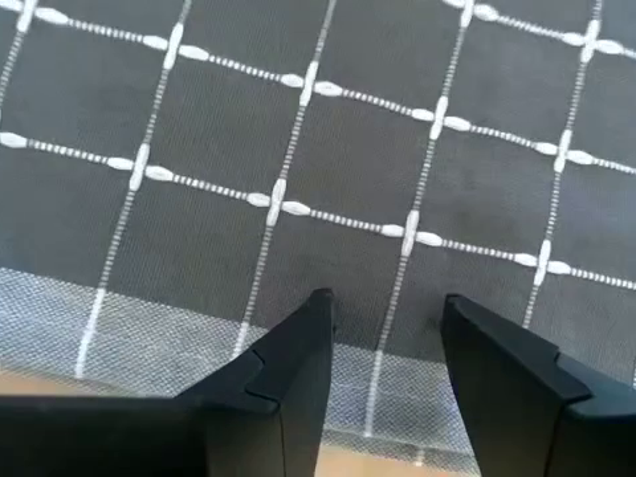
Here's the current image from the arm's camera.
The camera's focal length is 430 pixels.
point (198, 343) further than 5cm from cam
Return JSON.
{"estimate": true}

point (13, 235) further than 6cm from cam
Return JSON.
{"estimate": true}

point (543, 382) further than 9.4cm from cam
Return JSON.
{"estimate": false}

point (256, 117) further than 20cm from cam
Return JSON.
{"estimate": false}

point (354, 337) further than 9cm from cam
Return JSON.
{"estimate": true}

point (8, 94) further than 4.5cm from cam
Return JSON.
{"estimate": true}

